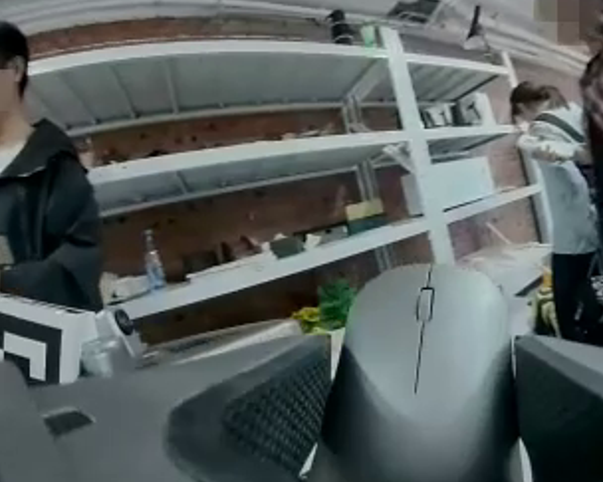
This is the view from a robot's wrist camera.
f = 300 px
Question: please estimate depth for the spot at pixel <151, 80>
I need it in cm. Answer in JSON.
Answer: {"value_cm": 121}

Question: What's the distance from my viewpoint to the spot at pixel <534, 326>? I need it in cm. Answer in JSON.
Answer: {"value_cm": 142}

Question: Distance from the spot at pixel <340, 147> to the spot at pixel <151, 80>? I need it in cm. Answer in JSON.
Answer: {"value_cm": 86}

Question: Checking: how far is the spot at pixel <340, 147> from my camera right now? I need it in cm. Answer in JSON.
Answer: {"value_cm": 118}

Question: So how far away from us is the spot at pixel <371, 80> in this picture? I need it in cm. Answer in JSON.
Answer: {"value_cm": 152}

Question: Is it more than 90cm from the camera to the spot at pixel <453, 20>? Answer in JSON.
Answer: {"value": true}

